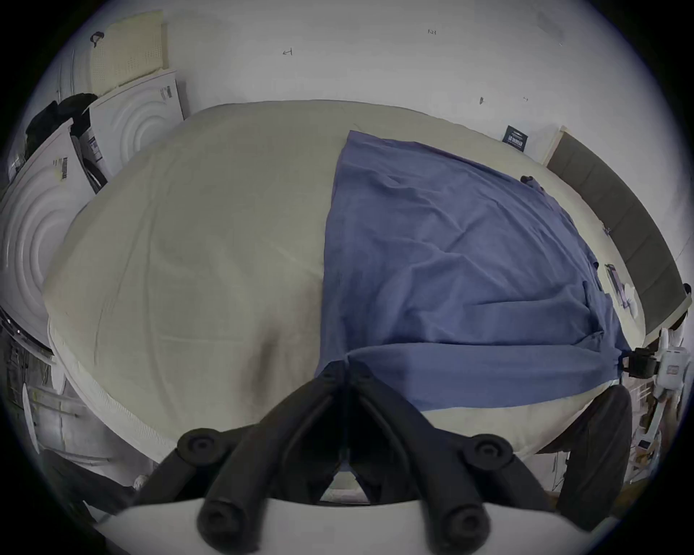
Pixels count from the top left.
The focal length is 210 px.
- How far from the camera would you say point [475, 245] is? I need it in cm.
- About 21.1 cm
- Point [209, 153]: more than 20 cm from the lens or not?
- Yes
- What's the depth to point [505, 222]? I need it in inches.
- About 9.6 in
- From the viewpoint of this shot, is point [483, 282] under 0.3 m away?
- Yes
